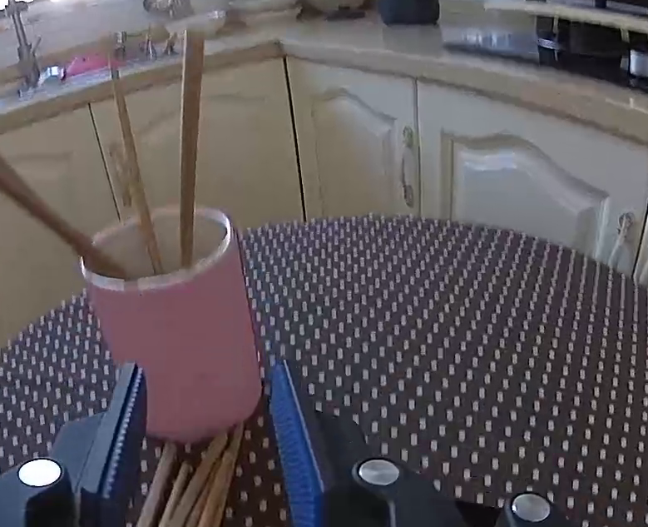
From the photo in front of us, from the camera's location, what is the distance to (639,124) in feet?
1.556

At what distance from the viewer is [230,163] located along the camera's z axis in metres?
1.082

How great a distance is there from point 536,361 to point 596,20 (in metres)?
0.548

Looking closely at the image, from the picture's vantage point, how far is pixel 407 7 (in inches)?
40.89

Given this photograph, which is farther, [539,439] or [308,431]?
[539,439]

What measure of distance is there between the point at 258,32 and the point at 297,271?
0.930m

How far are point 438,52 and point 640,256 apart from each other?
0.437 meters

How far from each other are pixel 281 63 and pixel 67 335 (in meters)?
0.851

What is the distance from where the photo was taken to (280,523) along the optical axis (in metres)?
0.226

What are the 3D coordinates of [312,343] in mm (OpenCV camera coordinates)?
(-7, 54, 345)

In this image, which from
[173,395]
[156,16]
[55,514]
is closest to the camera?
[55,514]

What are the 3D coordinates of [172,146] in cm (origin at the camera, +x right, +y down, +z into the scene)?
(-30.3, -23.9, 99.0)

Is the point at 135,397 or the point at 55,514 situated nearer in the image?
the point at 55,514

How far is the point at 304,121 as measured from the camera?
3.571 ft

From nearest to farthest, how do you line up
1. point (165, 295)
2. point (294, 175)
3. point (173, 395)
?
point (165, 295), point (173, 395), point (294, 175)

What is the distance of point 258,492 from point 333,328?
0.457ft

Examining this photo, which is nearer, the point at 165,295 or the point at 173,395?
the point at 165,295

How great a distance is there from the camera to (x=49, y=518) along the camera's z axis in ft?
0.213

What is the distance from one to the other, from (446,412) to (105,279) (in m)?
0.203

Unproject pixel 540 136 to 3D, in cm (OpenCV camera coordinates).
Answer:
(28.6, -15.7, 60.6)

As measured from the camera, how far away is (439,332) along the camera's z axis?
344 mm

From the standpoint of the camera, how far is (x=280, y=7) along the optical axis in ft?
4.575

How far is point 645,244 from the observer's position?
524 mm
